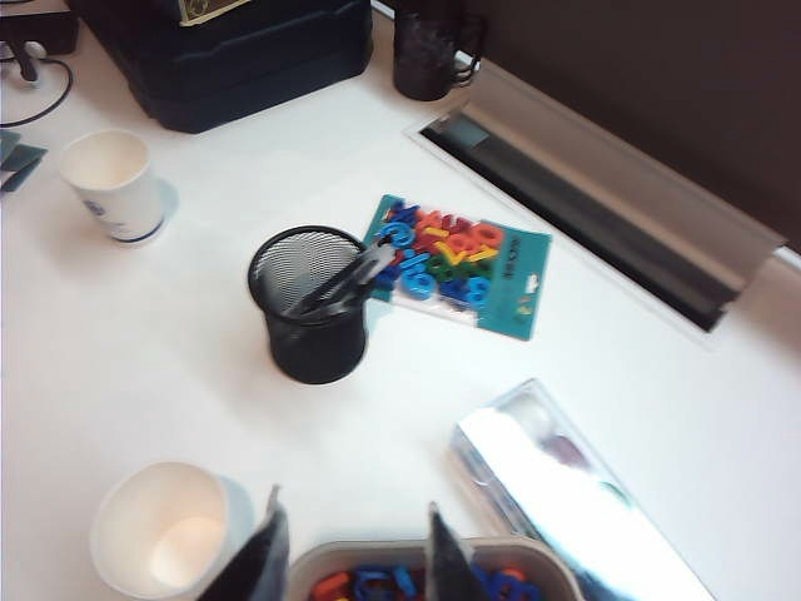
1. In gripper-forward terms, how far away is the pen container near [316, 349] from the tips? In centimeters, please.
Still 27.5 cm.
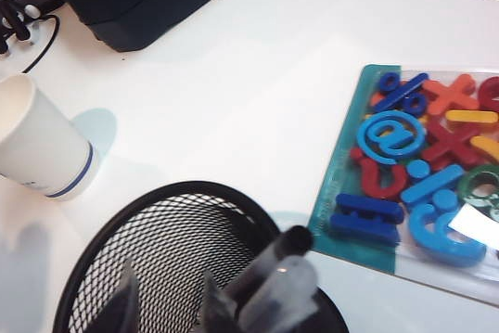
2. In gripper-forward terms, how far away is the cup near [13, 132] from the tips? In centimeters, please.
Still 16.3 cm.
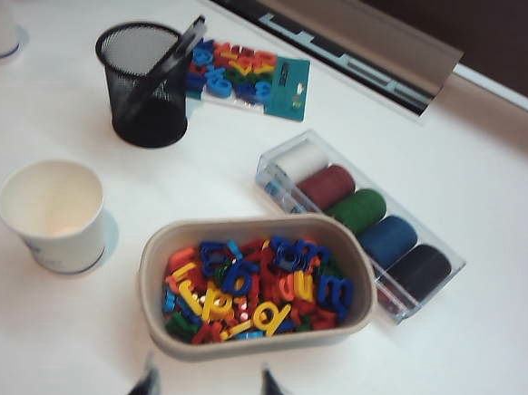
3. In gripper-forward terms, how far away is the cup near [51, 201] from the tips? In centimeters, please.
Still 23.5 cm.
